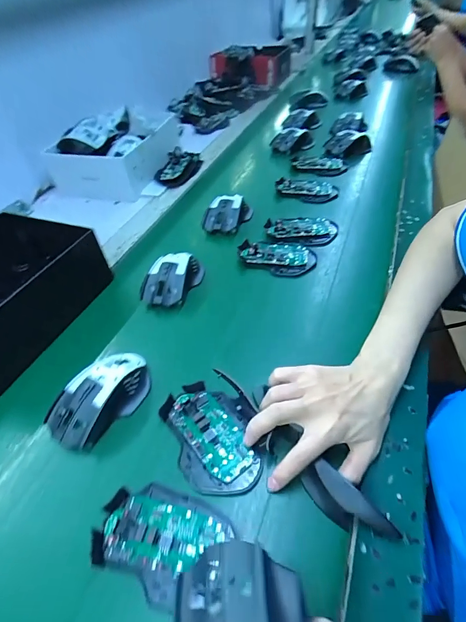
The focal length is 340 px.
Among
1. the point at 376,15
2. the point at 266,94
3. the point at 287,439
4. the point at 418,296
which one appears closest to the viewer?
the point at 287,439

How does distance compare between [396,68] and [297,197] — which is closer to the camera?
[297,197]

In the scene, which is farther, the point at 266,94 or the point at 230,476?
the point at 266,94

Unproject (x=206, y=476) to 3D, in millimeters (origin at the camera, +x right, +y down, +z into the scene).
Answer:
(-24, 150, 312)

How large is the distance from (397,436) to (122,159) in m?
0.604

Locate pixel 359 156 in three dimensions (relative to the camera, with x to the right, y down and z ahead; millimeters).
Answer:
(270, -328, 733)

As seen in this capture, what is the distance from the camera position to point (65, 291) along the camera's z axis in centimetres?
45.6

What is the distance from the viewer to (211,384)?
21.52 inches

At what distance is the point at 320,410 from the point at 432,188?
527mm

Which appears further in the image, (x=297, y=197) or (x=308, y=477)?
(x=297, y=197)

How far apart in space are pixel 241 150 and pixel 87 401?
0.754 m

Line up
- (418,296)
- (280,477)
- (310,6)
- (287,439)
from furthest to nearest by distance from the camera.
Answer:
(310,6), (418,296), (287,439), (280,477)

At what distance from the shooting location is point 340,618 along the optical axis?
246mm

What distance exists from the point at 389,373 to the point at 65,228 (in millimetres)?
445

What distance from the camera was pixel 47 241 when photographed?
0.491 metres

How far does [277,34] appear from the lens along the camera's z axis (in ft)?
5.419

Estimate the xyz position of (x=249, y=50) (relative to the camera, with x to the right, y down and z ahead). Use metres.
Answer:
(0.055, -0.866, 1.143)

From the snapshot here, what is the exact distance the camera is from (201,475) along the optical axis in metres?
0.313

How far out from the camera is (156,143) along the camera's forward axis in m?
0.703

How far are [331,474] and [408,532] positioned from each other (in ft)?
0.235

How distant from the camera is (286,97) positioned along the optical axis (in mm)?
1124

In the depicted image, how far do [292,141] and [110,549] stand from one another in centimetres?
78.3

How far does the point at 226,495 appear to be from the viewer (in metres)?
0.301
